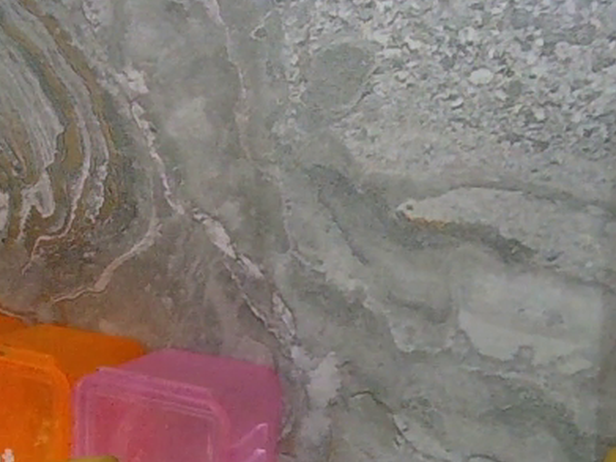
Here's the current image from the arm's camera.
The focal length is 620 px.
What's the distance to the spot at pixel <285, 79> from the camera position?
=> 10.7 cm.
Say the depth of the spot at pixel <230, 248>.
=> 11.3 cm.
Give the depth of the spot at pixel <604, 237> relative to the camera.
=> 8.9 cm.
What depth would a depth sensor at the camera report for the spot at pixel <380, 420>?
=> 10.4 cm.
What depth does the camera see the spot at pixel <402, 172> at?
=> 10.0 cm.
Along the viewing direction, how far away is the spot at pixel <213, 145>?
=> 11.3 cm.
